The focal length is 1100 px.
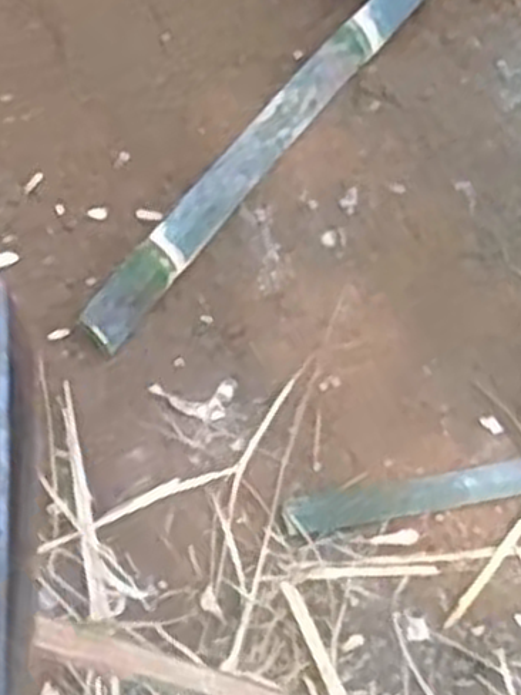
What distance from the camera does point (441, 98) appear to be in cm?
112.2

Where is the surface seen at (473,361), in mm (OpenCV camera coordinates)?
(171, 13, 920)

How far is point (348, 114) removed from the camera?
1089 millimetres

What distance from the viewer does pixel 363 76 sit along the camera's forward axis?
112.3 centimetres

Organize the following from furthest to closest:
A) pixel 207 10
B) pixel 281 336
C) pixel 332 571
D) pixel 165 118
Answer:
1. pixel 207 10
2. pixel 165 118
3. pixel 281 336
4. pixel 332 571

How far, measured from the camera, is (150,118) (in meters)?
1.089

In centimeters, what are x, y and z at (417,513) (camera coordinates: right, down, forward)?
(11.5, 12.3, 82.0)

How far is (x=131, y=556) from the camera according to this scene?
0.783 metres

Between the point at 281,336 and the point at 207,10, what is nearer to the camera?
the point at 281,336

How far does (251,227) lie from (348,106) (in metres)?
0.176

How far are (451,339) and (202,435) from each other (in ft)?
0.748

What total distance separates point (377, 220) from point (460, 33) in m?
0.289

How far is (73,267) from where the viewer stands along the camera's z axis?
95.9 cm

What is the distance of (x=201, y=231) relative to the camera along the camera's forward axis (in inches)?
38.33

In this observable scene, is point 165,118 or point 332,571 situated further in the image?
point 165,118

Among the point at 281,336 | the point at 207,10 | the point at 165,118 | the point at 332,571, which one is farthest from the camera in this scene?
the point at 207,10

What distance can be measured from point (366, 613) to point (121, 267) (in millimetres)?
354

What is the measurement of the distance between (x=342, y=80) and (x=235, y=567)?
21.28 inches

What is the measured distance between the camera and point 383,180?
1.051 m

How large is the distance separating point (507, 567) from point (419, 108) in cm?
49.5

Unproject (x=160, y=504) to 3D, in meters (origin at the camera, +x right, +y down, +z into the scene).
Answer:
(-0.075, 0.118, 0.813)

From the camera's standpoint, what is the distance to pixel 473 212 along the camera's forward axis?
1029 mm
